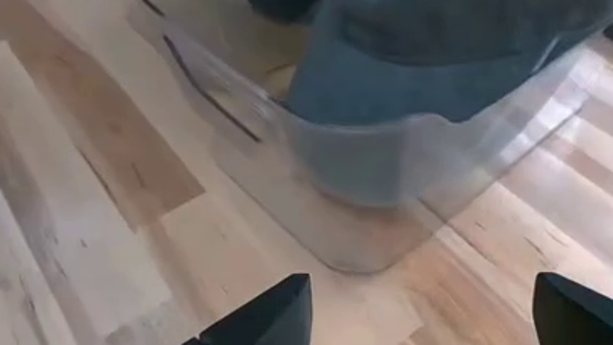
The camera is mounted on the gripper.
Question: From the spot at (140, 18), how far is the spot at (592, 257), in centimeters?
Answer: About 37.7 centimetres, straight-line.

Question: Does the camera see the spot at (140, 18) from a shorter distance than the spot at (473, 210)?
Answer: nope

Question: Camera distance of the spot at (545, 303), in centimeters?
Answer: The spot at (545, 303) sits about 9.1 centimetres away.

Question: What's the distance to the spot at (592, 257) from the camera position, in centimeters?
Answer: About 23.6 centimetres.

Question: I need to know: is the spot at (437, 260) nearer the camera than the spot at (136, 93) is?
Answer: yep

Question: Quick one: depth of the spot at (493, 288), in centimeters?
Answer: Close to 23.1 centimetres.

